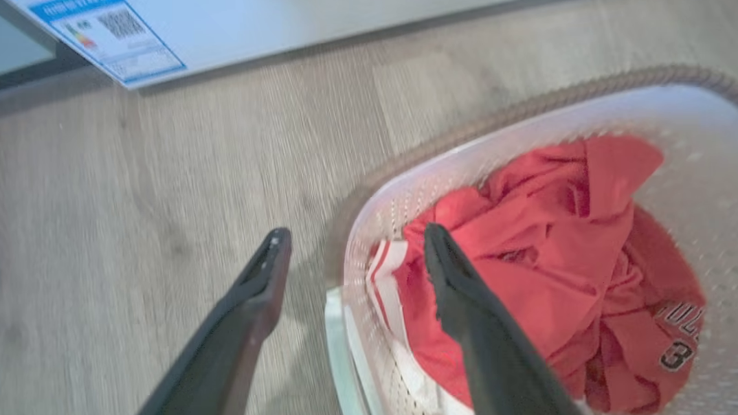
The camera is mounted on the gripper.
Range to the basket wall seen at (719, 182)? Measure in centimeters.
22.7 cm
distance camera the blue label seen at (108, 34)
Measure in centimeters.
26.6 cm
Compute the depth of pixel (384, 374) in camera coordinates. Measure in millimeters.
215 mm
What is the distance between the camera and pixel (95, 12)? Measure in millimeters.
241 mm
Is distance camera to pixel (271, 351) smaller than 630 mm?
Yes
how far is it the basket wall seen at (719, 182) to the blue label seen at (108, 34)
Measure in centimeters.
48.4 cm
